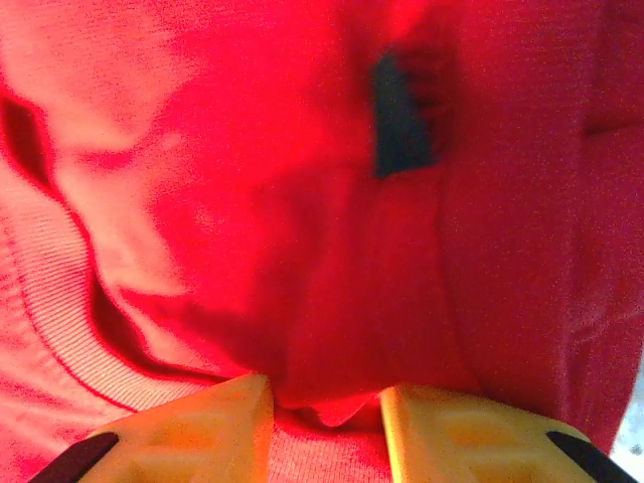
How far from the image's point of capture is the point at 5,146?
8.4 centimetres

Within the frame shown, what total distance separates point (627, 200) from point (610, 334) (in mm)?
25

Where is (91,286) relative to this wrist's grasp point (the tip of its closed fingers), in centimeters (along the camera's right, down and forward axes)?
(-5.8, -2.5, 0.2)

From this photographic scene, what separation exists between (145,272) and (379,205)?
2.12 inches

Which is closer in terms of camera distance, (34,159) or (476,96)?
(476,96)

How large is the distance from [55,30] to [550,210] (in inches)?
3.72

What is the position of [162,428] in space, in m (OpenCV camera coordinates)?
(-0.028, 0.032, 0.068)

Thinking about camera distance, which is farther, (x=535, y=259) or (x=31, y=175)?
(x=31, y=175)

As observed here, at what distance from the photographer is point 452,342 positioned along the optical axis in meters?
0.07

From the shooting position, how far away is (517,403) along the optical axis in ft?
0.23

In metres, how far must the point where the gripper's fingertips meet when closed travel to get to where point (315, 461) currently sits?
0.02

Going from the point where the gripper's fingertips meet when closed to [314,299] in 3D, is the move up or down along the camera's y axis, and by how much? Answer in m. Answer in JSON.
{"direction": "up", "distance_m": 0.024}

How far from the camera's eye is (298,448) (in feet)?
0.32

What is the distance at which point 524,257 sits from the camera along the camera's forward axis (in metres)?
0.07

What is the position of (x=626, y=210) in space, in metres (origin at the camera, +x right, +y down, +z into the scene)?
(0.049, -0.006, 0.063)

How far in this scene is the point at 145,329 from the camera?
0.301 feet

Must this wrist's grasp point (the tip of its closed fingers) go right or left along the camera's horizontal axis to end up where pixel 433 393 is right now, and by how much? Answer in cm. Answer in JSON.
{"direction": "right", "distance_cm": 2.0}

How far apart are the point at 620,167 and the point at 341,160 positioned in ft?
0.15

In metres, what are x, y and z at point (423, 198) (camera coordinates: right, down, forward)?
(0.017, -0.008, 0.069)

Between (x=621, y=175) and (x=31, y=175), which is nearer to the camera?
(x=621, y=175)

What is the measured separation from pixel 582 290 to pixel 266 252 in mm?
58

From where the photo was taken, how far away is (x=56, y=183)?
3.48 inches

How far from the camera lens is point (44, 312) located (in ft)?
0.32

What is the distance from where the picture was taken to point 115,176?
0.270 ft

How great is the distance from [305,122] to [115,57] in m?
0.04
